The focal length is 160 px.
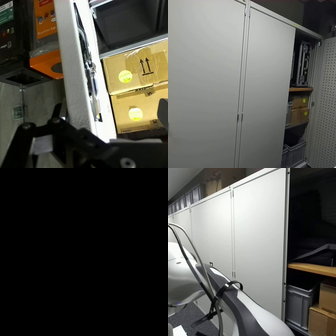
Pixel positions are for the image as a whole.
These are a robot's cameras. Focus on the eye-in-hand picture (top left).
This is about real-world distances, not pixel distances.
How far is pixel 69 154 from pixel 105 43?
131.7cm

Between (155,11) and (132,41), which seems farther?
(132,41)

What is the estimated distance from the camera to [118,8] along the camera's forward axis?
57.54 inches

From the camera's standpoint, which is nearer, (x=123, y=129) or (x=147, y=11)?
(x=123, y=129)

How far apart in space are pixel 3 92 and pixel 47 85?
42.3 centimetres

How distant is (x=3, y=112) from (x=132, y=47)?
1095 millimetres

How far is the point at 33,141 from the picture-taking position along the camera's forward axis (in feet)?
0.309

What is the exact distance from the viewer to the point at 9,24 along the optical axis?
1.040m

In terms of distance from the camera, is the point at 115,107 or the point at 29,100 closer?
the point at 115,107

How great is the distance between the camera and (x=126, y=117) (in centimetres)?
78.5

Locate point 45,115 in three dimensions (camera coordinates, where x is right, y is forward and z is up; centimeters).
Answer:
(-27.9, 116.6, -23.0)

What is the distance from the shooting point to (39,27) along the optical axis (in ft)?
3.137

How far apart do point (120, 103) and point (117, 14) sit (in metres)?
1.035

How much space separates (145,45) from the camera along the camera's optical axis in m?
0.787

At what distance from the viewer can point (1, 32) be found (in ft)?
3.451

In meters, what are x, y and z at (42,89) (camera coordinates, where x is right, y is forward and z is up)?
(-0.321, 1.221, -0.042)

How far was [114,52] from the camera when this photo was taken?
0.833 m
